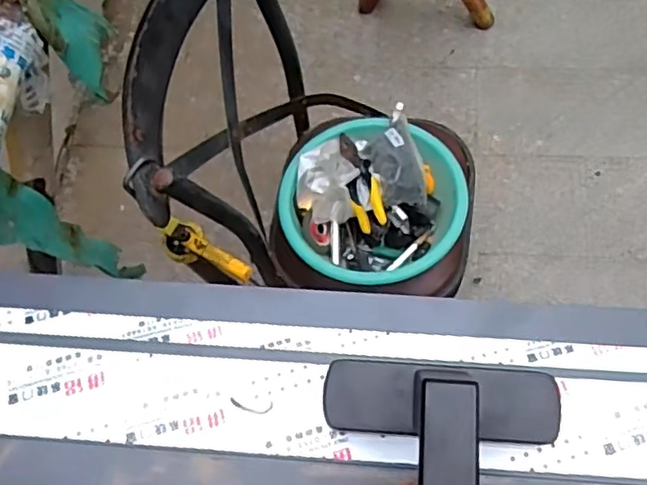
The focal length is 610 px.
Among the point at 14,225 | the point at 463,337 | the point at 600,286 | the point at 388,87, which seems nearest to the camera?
the point at 463,337

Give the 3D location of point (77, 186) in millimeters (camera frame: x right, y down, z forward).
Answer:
(-675, -154, 1718)

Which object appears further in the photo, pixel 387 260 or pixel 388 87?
pixel 388 87

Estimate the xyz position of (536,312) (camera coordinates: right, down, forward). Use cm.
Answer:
(11.8, 3.9, 33.3)

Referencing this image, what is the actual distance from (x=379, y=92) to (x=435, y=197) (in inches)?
30.62

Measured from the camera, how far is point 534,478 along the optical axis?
0.853ft

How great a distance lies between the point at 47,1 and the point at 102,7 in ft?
5.175

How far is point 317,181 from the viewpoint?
41.98 inches

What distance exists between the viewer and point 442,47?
1.852m

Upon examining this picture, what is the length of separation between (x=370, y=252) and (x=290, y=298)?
0.750 meters

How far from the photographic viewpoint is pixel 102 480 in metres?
0.278

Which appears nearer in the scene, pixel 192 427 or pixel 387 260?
pixel 192 427

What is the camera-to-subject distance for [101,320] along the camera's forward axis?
0.366 metres

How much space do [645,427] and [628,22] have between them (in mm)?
1943

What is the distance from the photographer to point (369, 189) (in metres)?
1.057

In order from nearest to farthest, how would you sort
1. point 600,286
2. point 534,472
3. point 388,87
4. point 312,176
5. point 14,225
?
point 534,472 → point 14,225 → point 312,176 → point 600,286 → point 388,87

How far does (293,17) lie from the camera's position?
194.0 cm

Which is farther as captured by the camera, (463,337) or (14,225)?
(14,225)

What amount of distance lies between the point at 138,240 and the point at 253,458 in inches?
60.03

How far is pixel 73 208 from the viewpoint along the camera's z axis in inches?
67.17

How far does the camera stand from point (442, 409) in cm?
22.2

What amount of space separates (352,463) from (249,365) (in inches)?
2.54

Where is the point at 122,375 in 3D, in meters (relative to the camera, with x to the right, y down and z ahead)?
(-0.095, 0.063, 0.294)
